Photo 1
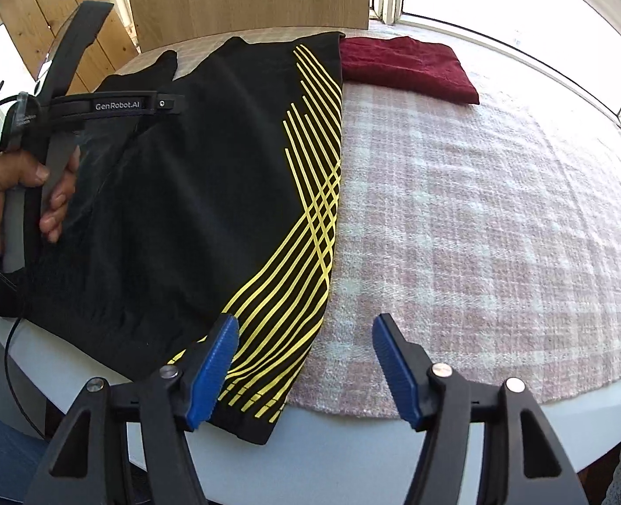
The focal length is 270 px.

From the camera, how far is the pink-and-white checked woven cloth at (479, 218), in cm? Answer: 18 cm
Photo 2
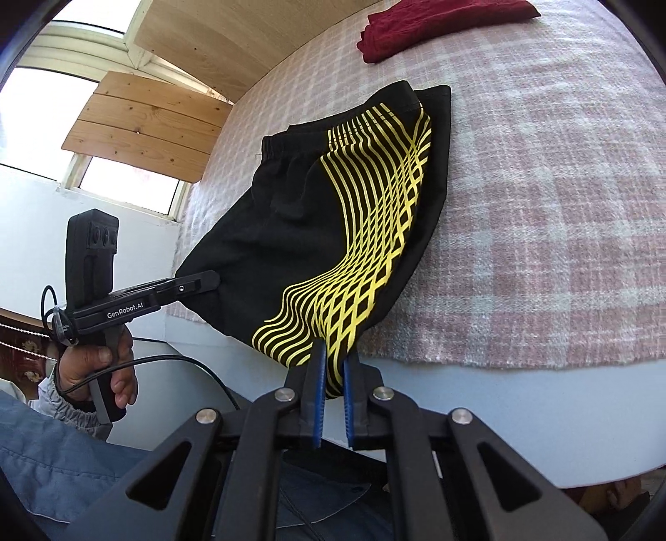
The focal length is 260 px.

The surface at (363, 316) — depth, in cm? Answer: 12 cm
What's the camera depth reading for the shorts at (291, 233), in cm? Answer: 22 cm
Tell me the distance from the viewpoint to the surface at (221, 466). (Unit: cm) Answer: 6 cm
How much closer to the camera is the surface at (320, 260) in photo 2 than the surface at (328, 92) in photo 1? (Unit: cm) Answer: 4 cm
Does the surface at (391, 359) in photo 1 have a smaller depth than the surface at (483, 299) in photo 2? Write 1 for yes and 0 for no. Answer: 1
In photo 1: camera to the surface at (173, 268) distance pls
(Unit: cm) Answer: 16 cm
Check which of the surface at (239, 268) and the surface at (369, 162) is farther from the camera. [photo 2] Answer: the surface at (239, 268)
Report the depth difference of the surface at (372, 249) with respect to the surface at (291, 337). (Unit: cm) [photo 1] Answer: 3 cm
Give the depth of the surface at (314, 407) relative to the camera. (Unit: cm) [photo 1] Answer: 13 cm
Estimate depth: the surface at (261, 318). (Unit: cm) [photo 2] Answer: 21 cm
